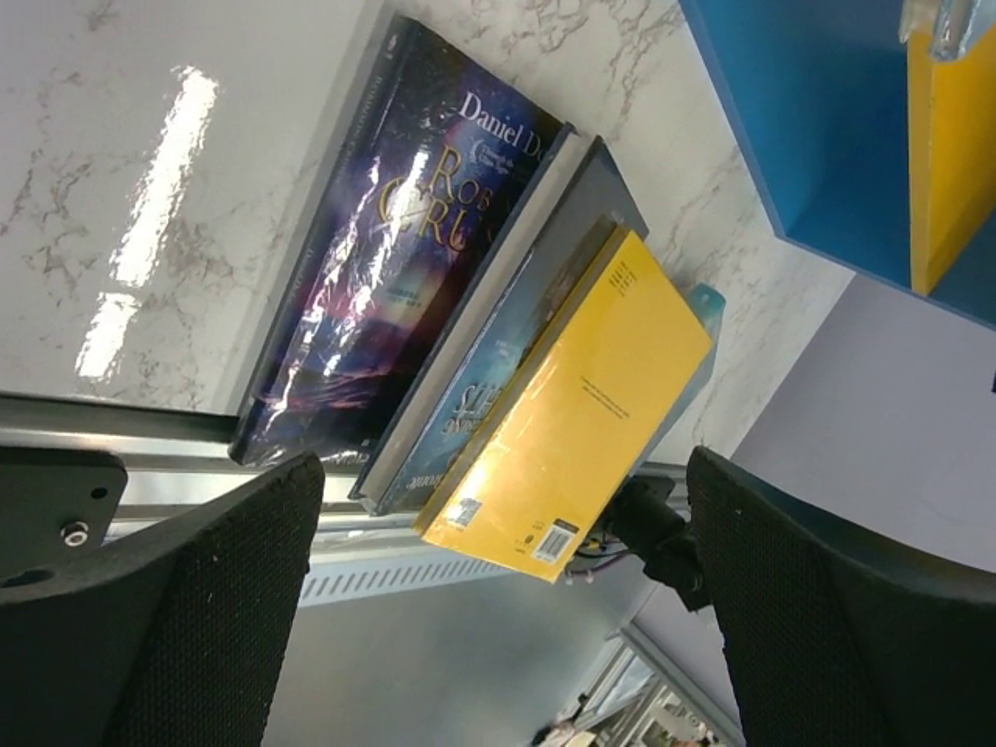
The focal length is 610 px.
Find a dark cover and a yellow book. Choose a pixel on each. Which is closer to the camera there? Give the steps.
Dark cover: at (444, 147), depth ~ 27.7 cm
Yellow book: at (610, 364), depth ~ 38.8 cm
Comparison: 27.7 < 38.8
Closer: dark cover
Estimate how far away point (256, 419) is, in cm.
29.3
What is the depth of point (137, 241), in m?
0.236
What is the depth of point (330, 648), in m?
0.461
